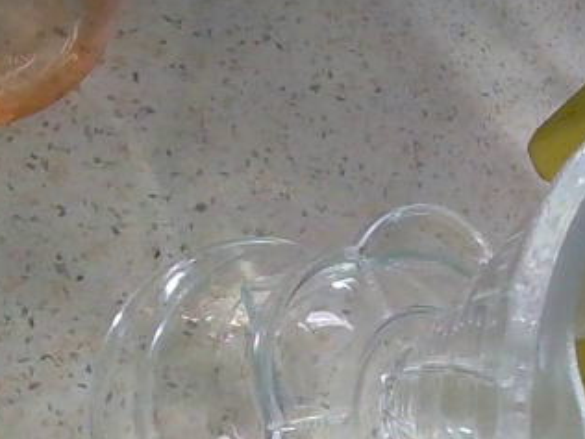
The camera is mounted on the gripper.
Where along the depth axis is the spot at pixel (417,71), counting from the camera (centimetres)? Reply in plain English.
32.1 cm from the camera.
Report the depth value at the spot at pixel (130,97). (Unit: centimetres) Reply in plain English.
The camera is 25.2 cm from the spot at pixel (130,97).
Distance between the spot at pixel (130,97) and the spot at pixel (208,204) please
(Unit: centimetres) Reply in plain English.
4.4 cm or so.
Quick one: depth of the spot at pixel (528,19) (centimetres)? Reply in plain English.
Roughly 36.8 cm from the viewpoint.
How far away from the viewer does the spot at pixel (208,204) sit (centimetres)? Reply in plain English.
The depth is 25.9 cm.
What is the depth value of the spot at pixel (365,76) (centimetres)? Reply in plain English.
Its depth is about 30.5 cm.
